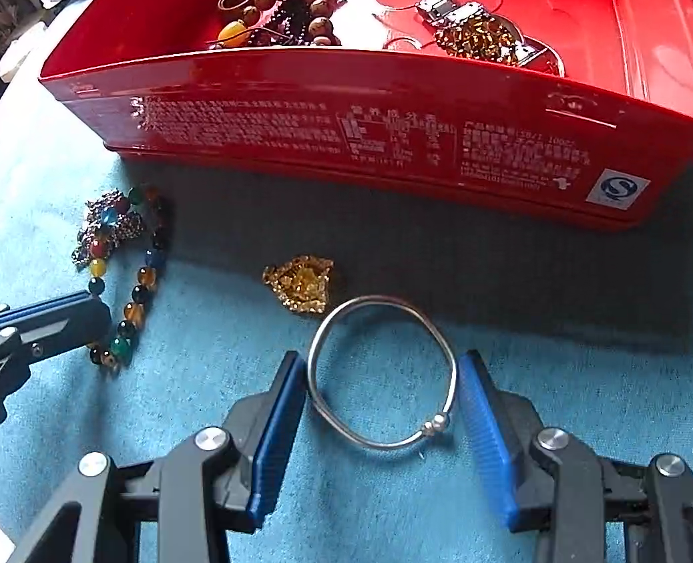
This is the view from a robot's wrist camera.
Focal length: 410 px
**Question:** Guess how far the spot at (599, 335) is from the lens. Reply in plain English.
**Answer:** The range from the camera to the spot at (599, 335) is 11.4 cm.

**Question:** how far apart the spot at (339, 227) and the spot at (543, 86)
Reply in plain English.
**Answer:** The vector from the spot at (339, 227) to the spot at (543, 86) has a length of 8.8 cm.

**Question:** What's the z-distance of the spot at (254, 328) from the camera? Reply in plain English.
**Answer:** The depth of the spot at (254, 328) is 14.2 cm.

